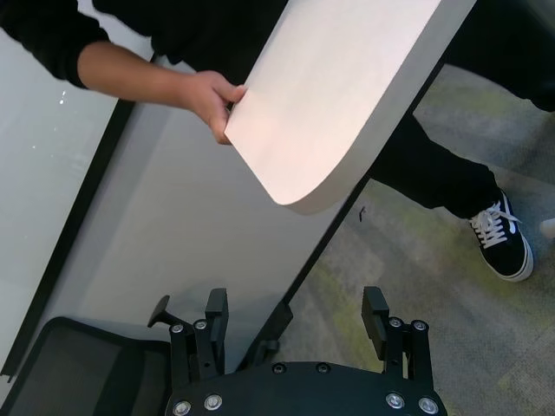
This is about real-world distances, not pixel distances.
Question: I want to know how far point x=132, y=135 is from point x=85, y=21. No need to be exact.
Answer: 82 cm.

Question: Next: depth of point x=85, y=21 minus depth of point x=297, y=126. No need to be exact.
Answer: 34 cm.

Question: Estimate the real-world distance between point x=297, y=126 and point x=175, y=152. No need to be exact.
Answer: 128 cm.

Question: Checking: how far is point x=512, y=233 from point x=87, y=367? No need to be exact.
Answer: 169 cm.

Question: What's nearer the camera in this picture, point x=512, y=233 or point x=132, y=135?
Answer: Point x=512, y=233.

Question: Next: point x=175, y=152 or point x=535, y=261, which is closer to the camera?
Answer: Point x=535, y=261.

